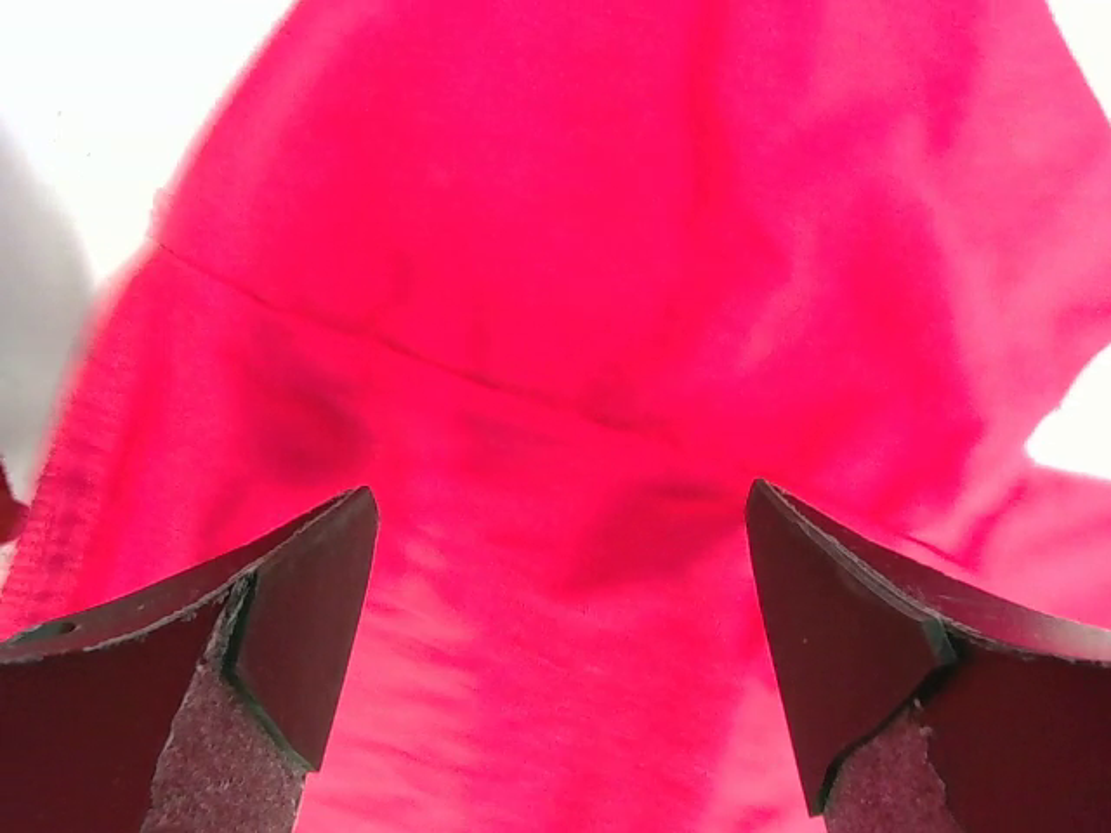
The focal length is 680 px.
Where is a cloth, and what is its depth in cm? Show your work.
Location: (552, 273)
Opposite edges: (63, 416), (1040, 416)
Span in pixels = 1040 - 63 = 977 px
Actual span ≈ 23.9 cm
Distance = focal length * actual span / span in pixels = 680 * 23.9 / 977 = 16.6 cm
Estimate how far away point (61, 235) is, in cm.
13.9
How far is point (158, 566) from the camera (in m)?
0.16
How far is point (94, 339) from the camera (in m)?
0.14
